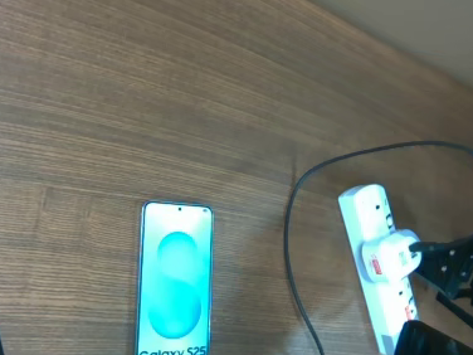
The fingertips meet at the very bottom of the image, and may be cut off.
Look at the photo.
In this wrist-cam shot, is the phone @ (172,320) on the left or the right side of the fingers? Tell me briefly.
Left, judging by the image.
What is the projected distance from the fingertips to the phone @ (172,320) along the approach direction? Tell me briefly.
Around 206 millimeters forward.
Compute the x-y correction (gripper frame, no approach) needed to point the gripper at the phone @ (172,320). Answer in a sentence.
Go 27 millimeters left and 185 millimeters down.
